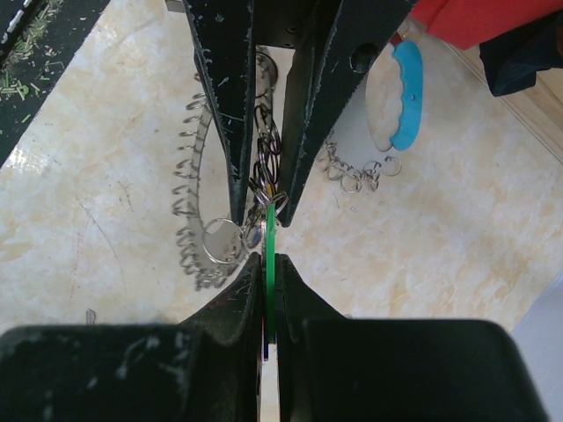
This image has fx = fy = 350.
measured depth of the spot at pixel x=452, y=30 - 298mm
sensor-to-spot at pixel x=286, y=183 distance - 139mm
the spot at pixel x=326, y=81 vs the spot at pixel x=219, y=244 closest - The spot at pixel x=326, y=81
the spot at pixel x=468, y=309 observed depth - 517mm
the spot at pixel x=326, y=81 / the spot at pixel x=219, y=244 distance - 286mm
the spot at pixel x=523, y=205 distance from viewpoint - 490mm
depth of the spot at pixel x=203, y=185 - 347mm
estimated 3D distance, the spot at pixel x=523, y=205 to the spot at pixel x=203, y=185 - 450mm
